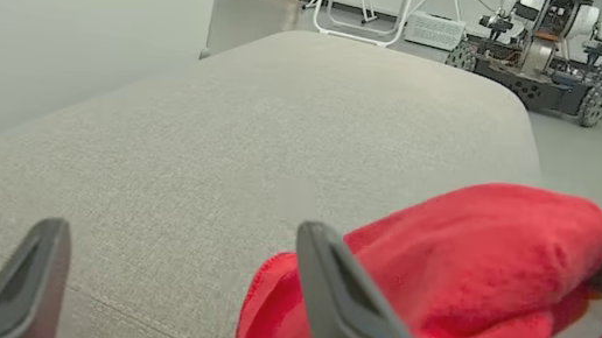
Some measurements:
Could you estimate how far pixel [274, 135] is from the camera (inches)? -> The depth is 24.8in.
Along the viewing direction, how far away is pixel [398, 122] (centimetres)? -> Maybe 77.8cm.
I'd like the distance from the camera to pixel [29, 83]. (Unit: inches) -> That's 31.6in.
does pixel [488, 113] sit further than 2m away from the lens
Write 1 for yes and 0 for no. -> 0
